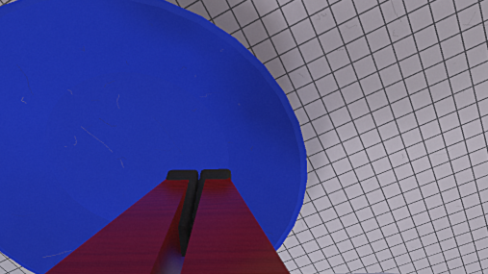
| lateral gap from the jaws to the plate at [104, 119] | 53 mm left. |
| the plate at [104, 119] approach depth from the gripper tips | 49 mm. |
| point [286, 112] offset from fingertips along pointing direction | 26 mm. |
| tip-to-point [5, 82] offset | 89 mm left, 26 mm up and 38 mm forward. |
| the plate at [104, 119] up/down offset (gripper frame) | 3 mm up. |
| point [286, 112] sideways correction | 34 mm right. |
